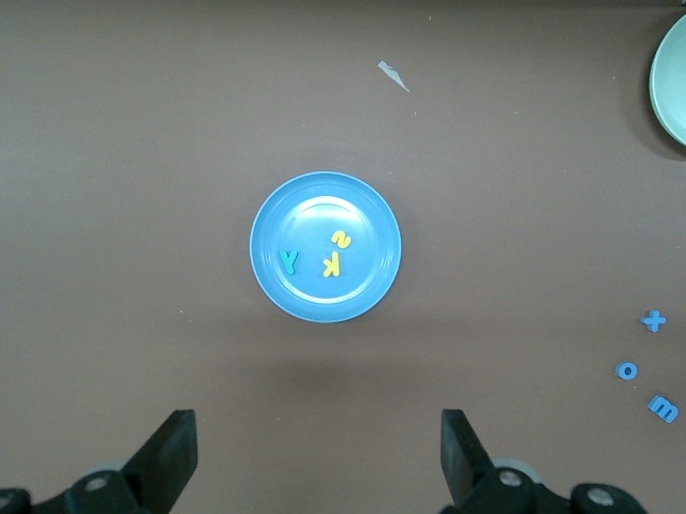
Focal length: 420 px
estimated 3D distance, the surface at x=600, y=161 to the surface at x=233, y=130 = 50 cm
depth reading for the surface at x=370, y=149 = 56 cm
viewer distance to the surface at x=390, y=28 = 55 cm
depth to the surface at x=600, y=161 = 56 cm
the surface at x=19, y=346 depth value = 58 cm
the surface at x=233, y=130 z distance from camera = 55 cm
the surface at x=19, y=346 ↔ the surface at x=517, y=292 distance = 70 cm
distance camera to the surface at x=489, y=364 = 58 cm
